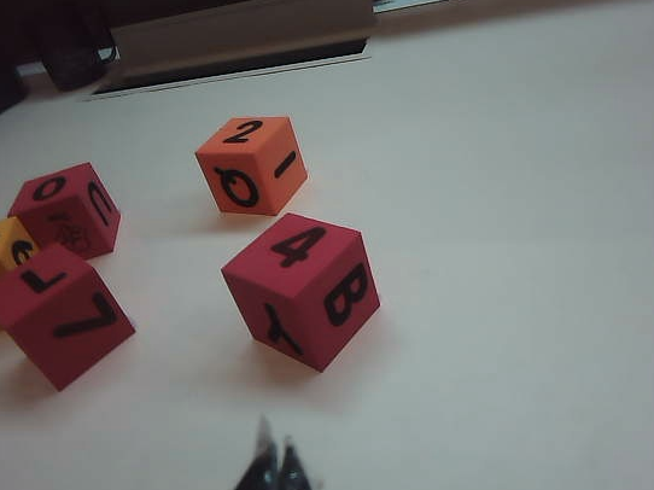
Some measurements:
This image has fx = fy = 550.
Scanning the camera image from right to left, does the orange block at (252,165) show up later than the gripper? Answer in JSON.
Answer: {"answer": "yes"}
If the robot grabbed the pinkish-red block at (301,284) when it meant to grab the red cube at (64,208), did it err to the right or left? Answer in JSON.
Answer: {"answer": "right"}
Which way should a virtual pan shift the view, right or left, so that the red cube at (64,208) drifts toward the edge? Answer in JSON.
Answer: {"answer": "right"}
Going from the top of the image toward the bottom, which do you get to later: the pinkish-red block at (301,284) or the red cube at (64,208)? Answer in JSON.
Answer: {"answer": "the pinkish-red block"}
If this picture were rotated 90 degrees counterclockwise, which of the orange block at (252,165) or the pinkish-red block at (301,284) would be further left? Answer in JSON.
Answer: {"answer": "the orange block"}
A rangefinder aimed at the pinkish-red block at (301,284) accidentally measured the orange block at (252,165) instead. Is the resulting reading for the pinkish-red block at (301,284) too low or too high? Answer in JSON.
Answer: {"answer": "too high"}
